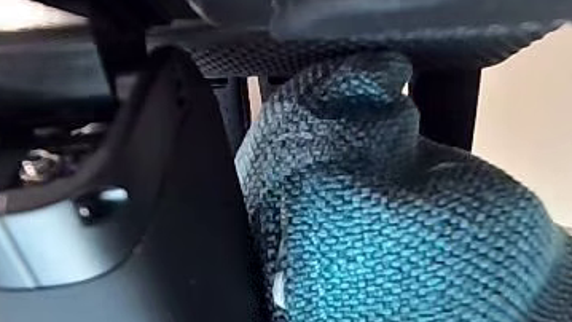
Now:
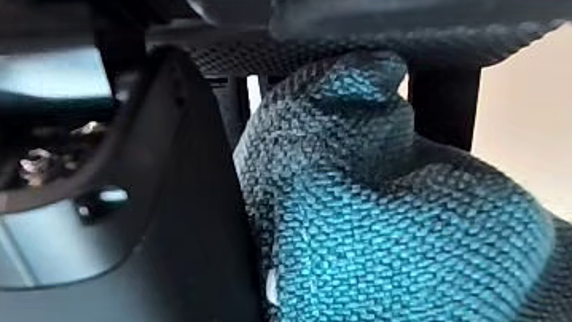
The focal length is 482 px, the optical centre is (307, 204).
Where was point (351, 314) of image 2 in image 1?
moved
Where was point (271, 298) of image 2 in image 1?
moved
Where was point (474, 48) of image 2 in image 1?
on the gripper
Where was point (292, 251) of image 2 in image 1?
moved
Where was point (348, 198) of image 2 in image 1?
moved
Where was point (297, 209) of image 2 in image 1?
moved
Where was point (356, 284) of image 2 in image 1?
moved
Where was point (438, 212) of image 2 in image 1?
moved
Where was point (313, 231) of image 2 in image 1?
moved
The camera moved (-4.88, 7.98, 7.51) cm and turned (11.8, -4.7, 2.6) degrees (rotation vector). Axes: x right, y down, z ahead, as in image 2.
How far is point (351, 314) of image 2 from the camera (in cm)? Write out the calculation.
Same point in image 1: it moved, so can't triangulate
Estimated depth ≈ 6.6 cm
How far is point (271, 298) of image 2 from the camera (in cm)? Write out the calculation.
Same point in image 1: it moved, so can't triangulate
Estimated depth ≈ 7.0 cm
